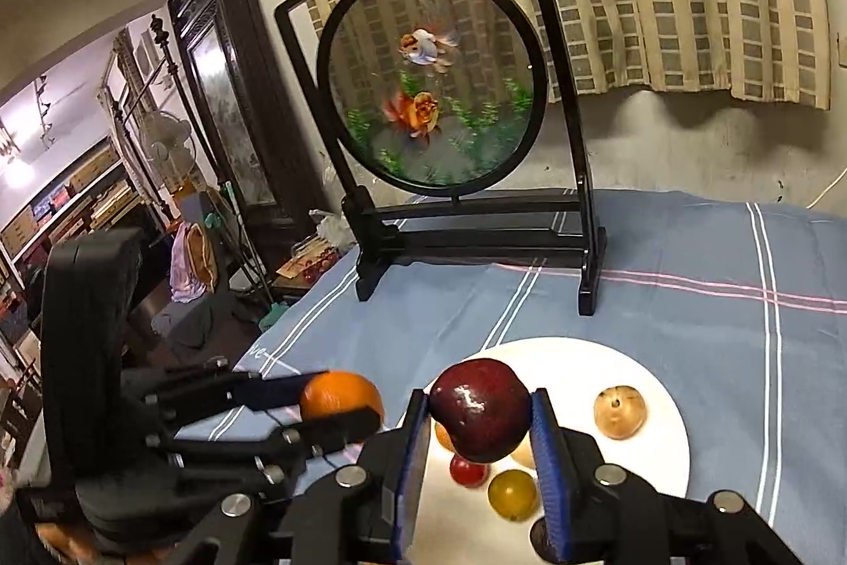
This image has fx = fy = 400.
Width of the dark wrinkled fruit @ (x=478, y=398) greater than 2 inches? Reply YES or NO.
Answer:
NO
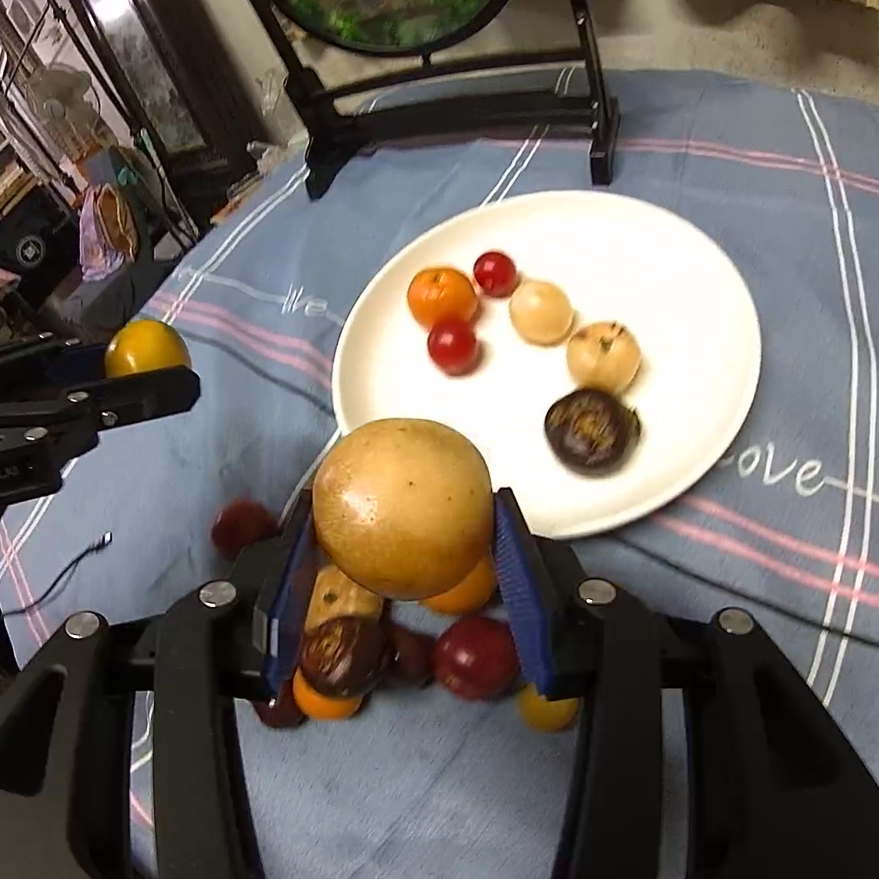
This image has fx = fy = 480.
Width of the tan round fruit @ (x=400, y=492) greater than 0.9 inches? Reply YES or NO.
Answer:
YES
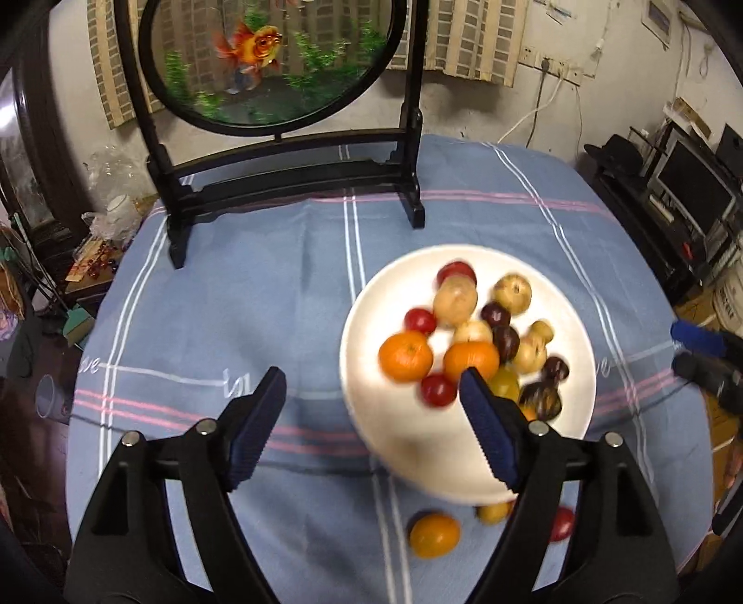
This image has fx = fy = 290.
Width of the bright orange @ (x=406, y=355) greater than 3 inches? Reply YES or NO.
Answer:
NO
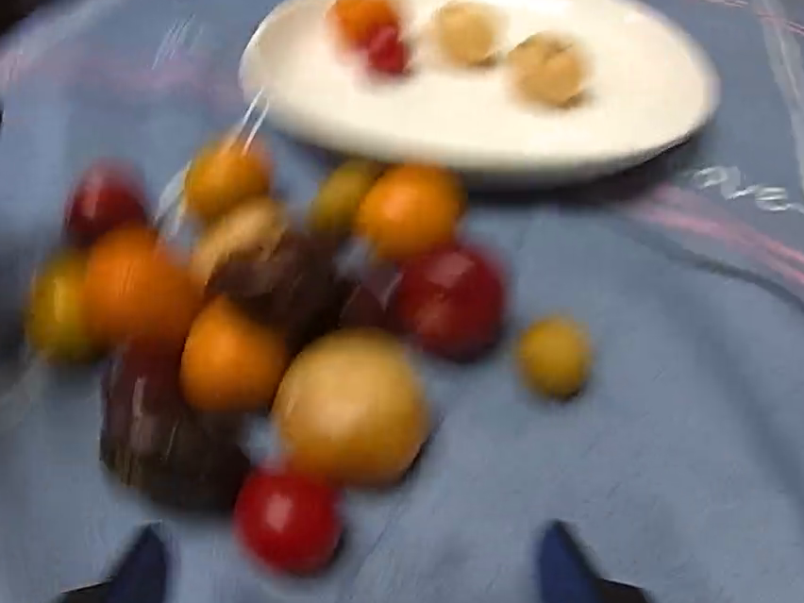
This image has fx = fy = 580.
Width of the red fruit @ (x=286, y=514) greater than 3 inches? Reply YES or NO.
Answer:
NO
